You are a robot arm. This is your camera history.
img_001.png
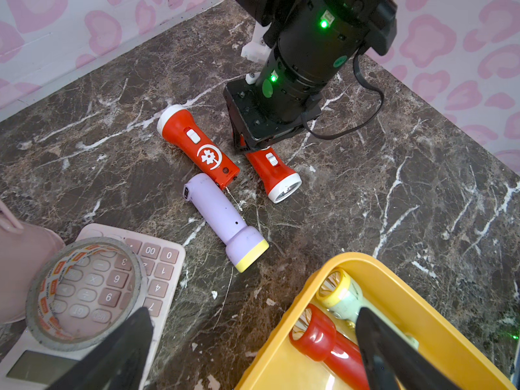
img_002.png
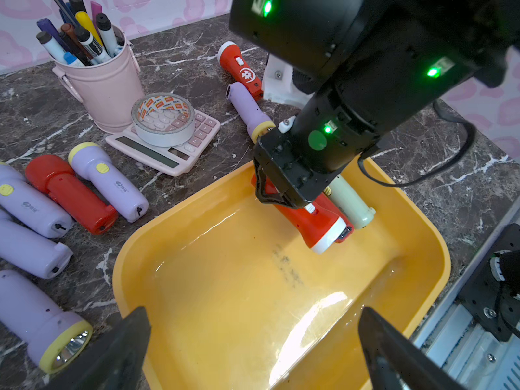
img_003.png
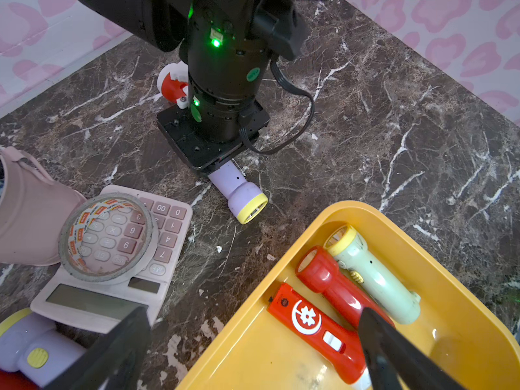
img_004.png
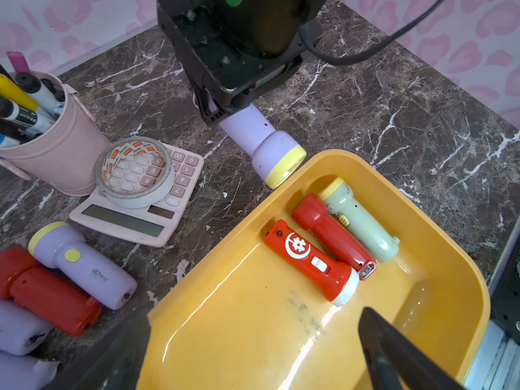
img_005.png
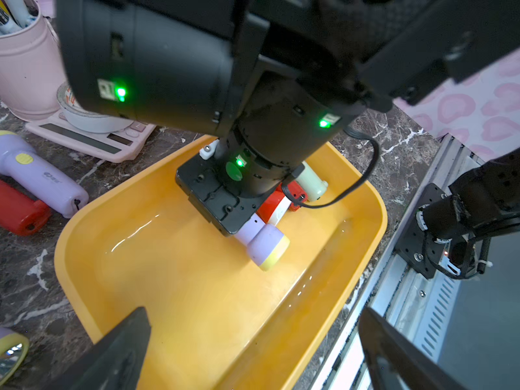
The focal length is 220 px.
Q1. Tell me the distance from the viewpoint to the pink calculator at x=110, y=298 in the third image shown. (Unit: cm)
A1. 22.3

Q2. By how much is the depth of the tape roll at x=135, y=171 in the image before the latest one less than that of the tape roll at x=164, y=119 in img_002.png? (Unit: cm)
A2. 6.0

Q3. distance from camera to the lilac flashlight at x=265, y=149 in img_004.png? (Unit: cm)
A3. 19.5

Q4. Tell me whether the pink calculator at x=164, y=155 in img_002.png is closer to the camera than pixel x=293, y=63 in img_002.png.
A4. Nope.

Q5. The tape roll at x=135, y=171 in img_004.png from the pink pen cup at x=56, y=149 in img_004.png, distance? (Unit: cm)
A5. 8.7

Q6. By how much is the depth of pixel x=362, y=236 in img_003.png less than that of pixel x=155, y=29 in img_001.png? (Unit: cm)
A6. 10.0

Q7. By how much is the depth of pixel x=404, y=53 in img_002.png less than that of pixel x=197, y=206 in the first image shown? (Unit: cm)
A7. 15.6

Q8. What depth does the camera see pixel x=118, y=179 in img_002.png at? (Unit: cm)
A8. 28.6

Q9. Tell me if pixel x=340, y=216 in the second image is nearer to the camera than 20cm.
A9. Nope.

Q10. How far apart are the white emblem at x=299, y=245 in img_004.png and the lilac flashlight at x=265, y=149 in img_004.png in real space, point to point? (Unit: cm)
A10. 13.3

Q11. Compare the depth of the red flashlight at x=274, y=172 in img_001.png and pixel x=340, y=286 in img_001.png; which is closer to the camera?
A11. pixel x=340, y=286 in img_001.png

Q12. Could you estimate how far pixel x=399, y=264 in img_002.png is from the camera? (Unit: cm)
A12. 32.6

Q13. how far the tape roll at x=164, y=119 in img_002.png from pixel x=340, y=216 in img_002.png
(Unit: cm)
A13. 31.3

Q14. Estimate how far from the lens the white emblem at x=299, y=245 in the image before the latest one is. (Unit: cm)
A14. 27.4

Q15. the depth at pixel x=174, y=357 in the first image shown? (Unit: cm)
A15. 23.0

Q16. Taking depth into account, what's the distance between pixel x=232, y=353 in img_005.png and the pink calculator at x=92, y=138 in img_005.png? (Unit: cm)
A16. 31.1

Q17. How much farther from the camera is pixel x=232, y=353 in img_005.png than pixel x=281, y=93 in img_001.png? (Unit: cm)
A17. 5.4

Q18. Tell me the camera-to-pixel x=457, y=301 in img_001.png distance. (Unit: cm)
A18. 31.5

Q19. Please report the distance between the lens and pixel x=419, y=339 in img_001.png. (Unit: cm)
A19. 26.6

